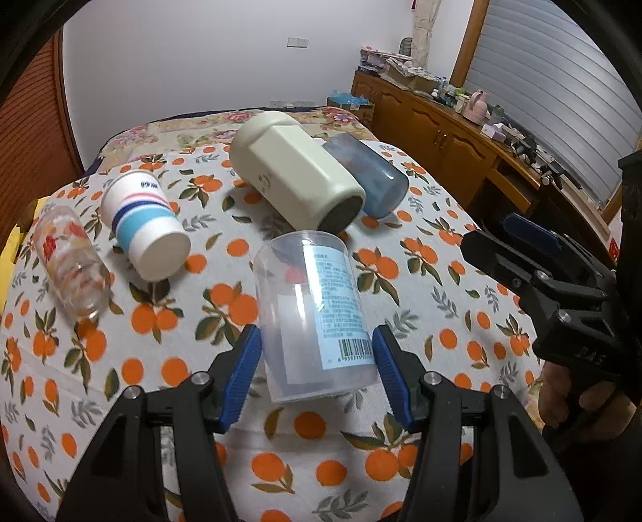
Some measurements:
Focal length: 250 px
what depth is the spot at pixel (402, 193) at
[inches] about 10.3 inches
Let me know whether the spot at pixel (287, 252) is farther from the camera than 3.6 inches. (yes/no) yes
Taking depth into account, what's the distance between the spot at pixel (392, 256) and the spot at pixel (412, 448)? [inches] about 7.2 inches
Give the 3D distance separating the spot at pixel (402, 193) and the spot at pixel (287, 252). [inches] about 7.8 inches
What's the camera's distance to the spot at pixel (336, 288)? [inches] about 4.4 inches
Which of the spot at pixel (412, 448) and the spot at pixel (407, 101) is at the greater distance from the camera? the spot at pixel (407, 101)
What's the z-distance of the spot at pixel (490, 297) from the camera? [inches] about 9.4 inches
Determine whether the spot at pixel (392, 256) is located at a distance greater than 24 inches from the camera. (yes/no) no
